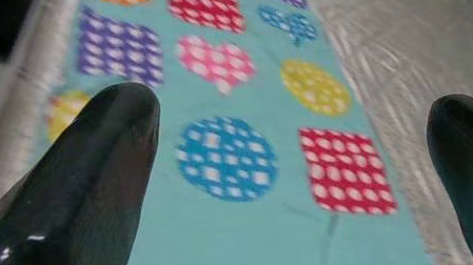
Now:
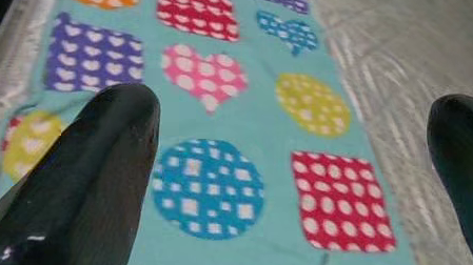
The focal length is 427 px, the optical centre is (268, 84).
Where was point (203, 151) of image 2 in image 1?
[220, 127]
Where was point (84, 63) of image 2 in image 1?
[109, 52]
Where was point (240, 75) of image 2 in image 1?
[248, 62]
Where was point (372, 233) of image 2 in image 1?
[375, 198]
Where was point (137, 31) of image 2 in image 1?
[153, 23]
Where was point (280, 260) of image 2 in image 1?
[294, 219]
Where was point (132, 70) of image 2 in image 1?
[151, 58]
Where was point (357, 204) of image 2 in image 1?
[360, 173]
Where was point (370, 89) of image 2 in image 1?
[367, 75]
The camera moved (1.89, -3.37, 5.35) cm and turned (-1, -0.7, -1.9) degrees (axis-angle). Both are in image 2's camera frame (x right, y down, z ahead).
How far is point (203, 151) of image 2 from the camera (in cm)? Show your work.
In image 1: (220, 127)
Lens distortion: small
Without the rotation = (220, 127) rotated by (1, 0.7, 1.9) degrees = (224, 118)
Shift in y = 118 - 151 = -33 px
Pixels from centre = 118 - 84 = 34 px
Depth = (focal length * move down - pixels from centre * move ahead) / shift = (427 * (-3.37) - 34 * 5.35) / (-33) = (-1438.99 - 181.9) / (-33) = -1620.89 / (-33) = 49.1 cm
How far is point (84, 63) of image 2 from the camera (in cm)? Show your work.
In image 1: (109, 52)
Lens distortion: small
Without the rotation = (109, 52) rotated by (1, 0.7, 1.9) degrees = (116, 39)
Shift in x = 116 - 84 = 32 px
Pixels from centre = 116 - 268 = -152 px
Depth = (focal length * move right - pixels from centre * move ahead) / shift = (427 * 1.89 - (-152) * 5.35) / 32 = (807.03 - (-813.2)) / 32 = 1620.23 / 32 = 50.6 cm
